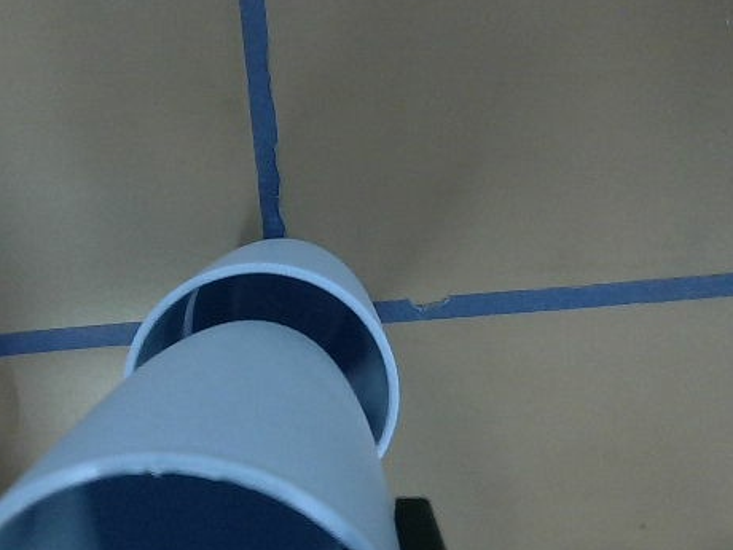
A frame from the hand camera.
From the lens, the surface at (230, 139) is about two hundred ninety-five millimetres away.
The z-distance from the camera to the surface at (207, 415) is one hundred thirty-four millimetres.
Relative to the camera, the surface at (384, 137) sits at a depth of two hundred ninety-five millimetres.
A string stretched from the surface at (354, 241) to the surface at (384, 137) would measure forty-four millimetres.
A string stretched from the surface at (207, 415) to the surface at (679, 523) would measure two hundred seventy-five millimetres.
By my estimate, the surface at (354, 241) is three hundred four millimetres from the camera.
distance from the surface at (32, 155) to the surface at (59, 204) is roughly twenty-two millimetres
The surface at (59, 204) lies at roughly three hundred millimetres from the camera.
